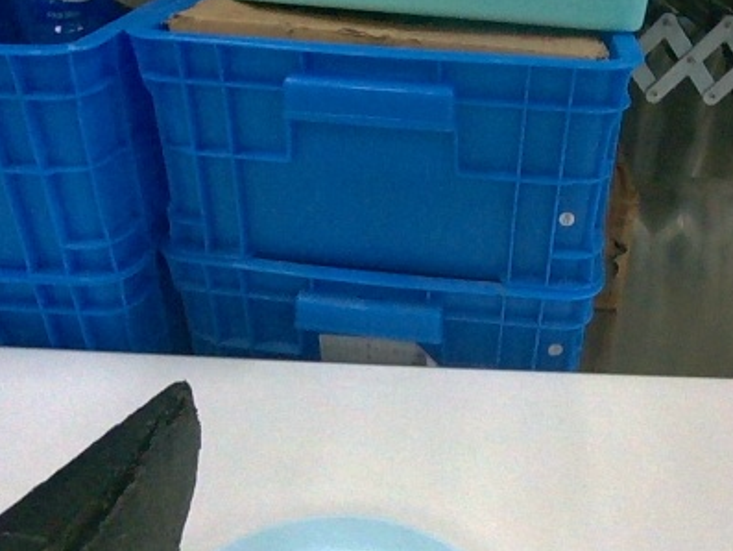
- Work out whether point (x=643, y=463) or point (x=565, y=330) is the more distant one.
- point (x=565, y=330)
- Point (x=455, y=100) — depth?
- about 43.0 centimeters
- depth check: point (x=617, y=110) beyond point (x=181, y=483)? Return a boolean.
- true
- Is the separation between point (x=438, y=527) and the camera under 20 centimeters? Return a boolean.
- false
